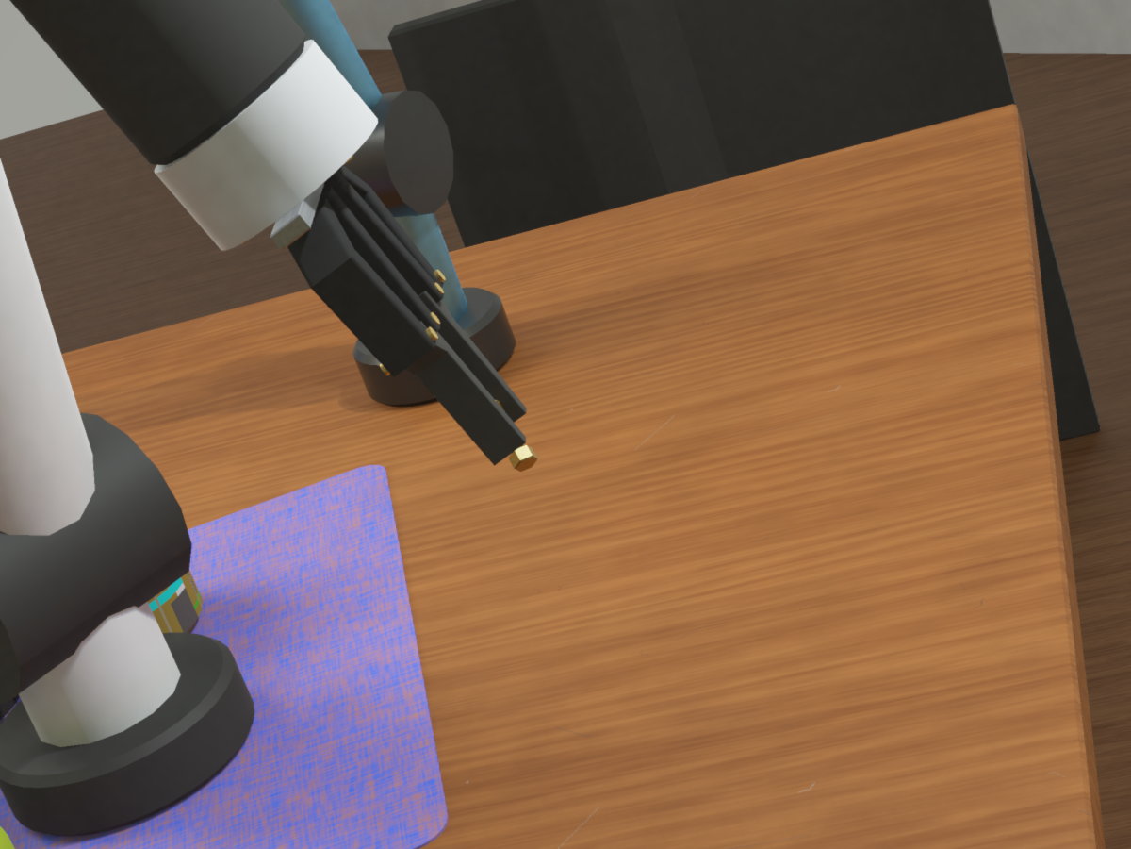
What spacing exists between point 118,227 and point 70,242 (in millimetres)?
104

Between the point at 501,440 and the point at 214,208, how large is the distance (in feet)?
0.401

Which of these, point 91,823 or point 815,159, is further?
point 815,159

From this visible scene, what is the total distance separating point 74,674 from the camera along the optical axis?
1126 millimetres

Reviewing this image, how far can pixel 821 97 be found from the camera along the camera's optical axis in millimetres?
2679

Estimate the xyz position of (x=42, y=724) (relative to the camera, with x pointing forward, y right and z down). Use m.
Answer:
(1.146, -0.244, 0.139)

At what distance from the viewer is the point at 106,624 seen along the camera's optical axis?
3.693 feet

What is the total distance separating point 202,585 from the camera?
134.3 cm

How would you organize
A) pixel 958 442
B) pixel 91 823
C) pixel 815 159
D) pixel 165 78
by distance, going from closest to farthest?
pixel 165 78
pixel 91 823
pixel 958 442
pixel 815 159

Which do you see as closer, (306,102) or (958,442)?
(306,102)

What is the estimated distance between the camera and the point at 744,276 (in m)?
1.491

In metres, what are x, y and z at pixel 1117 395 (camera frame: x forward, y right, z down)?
(2.885, 0.648, -0.034)

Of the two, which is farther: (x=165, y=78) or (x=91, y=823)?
(x=91, y=823)

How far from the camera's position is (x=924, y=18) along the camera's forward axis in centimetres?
262.4

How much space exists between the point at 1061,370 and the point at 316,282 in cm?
211.8

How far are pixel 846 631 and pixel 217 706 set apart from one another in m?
0.295

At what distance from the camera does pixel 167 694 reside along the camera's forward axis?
115.5 cm

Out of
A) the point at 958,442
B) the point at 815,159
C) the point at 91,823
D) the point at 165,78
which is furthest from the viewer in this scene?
the point at 815,159

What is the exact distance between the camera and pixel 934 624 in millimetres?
1064

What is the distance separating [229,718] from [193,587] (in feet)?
0.524

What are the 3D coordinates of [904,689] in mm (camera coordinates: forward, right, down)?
(1027, 142, 110)

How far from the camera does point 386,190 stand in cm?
141.4

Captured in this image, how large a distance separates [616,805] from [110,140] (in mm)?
4706
